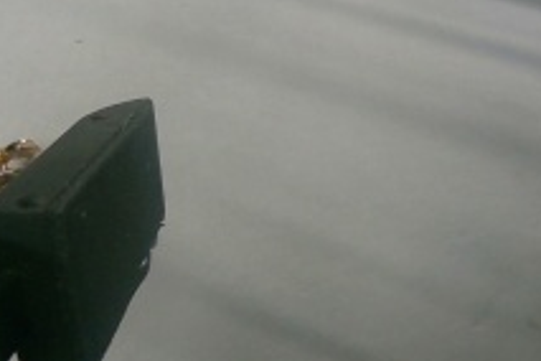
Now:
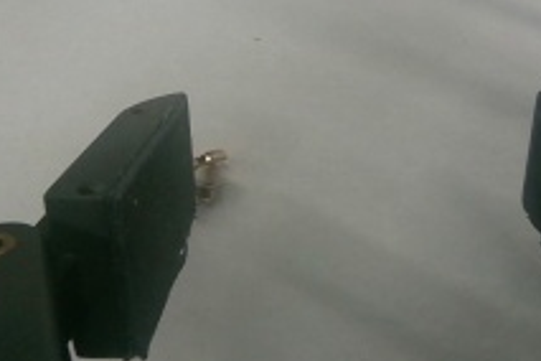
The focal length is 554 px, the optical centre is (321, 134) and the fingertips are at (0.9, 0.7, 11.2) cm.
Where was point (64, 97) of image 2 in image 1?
out of view
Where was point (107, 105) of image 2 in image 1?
out of view
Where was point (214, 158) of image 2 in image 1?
[22, 147]
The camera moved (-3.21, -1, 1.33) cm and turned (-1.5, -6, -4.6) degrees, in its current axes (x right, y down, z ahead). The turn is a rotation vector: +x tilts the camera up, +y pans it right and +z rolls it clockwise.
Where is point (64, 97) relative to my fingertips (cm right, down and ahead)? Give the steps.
Match in image 1: out of view, so can't triangulate
Estimated depth ≈ 14.4 cm
Right of the camera = (x − centre x) × depth ÷ focal length = (64 − 321) × 14.4 ÷ 554 = -6.7 cm
Down from the camera = (y − centre y) × depth ÷ focal length = (97 − 134) × 14.4 ÷ 554 = -1.0 cm
From the fingertips = (right, down, depth) − fingertips = (-6.7, -1.0, 14.4) − (0.9, 0.7, 11.2) = (-7.6, -1.7, 3.2) cm
Is that point where the fingertips would close? no
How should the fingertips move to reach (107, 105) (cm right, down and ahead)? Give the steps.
Match in image 1: out of view, so can't triangulate
Estimated depth ≈ 14.2 cm
Right of the camera = (x − centre x) × depth ÷ focal length = (107 − 321) × 14.2 ÷ 554 = -5.5 cm
Down from the camera = (y − centre y) × depth ÷ focal length = (105 − 134) × 14.2 ÷ 554 = -0.7 cm
From the fingertips = (right, down, depth) − fingertips = (-5.5, -0.7, 14.2) − (0.9, 0.7, 11.2) = (-6.4, -1.4, 3.0) cm
Is that point where the fingertips would close? no
